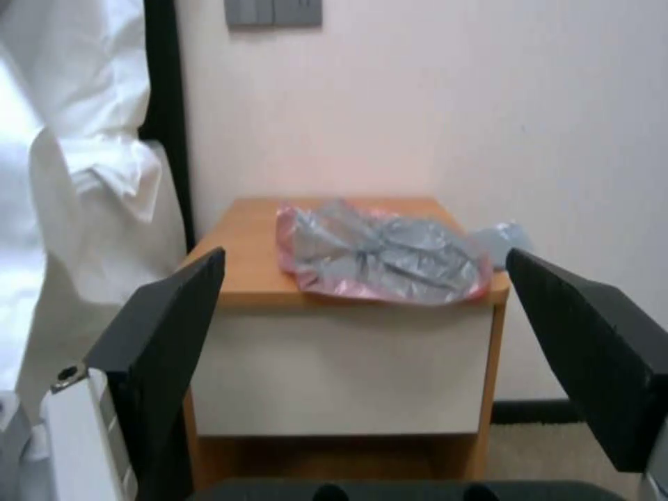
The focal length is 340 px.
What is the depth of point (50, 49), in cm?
41.9
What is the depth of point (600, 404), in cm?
7.8
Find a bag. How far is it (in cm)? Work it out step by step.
Location: (383, 257)
Endpoints: (276, 240), (492, 267)
Size in the image = √((492 − 276)² + (267 − 240)²) = 218 px
True size ≈ 24.8 cm
Depth = focal length × true size / size in the image = 340 × 24.8 / 218 = 38.7 cm
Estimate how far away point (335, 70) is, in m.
0.64
